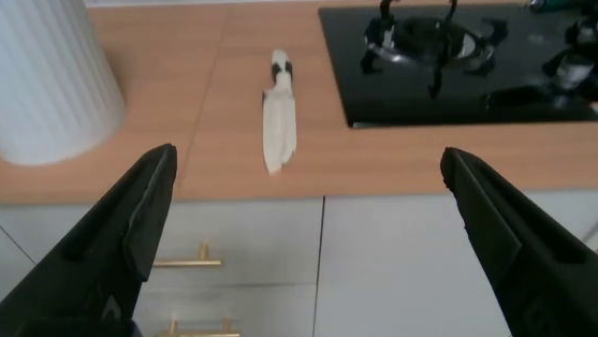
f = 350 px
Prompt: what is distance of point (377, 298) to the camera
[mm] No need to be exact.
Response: I'd say 627 mm.

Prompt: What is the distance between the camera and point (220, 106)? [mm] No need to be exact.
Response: The camera is 469 mm from point (220, 106).

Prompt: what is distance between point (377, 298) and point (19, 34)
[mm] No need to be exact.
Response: Close to 615 mm.

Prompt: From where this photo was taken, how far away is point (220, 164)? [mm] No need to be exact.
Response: It's roughly 387 mm from the lens.

